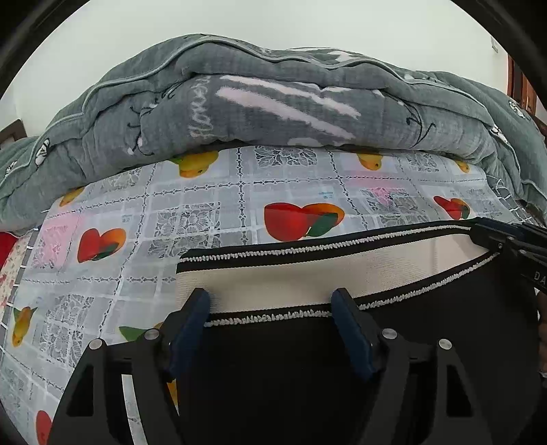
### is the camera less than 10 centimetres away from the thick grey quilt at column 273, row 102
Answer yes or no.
No.

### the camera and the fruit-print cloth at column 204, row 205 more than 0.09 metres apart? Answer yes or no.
Yes.

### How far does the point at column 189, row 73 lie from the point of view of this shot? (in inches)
8.7 inches.

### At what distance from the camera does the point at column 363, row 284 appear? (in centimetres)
11.4 centimetres.

